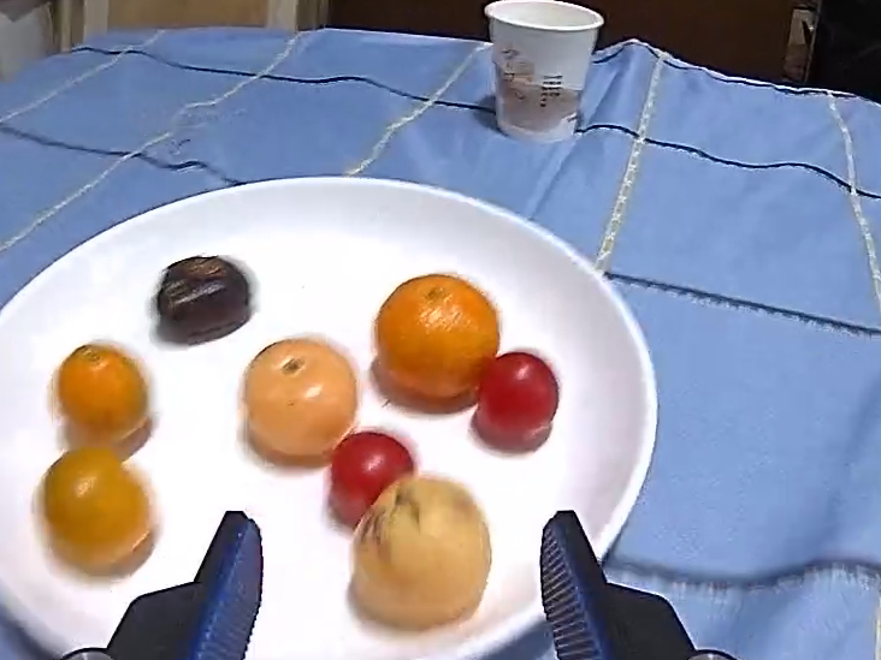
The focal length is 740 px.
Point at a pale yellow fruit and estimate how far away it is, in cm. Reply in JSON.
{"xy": [424, 548], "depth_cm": 19.2}
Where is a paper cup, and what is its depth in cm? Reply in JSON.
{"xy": [544, 66], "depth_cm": 43.0}
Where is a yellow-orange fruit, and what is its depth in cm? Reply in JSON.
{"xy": [95, 505], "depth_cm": 20.7}
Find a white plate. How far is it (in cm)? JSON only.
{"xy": [592, 293], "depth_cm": 28.6}
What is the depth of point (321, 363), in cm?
25.1
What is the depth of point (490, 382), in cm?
25.2
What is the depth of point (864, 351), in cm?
30.6
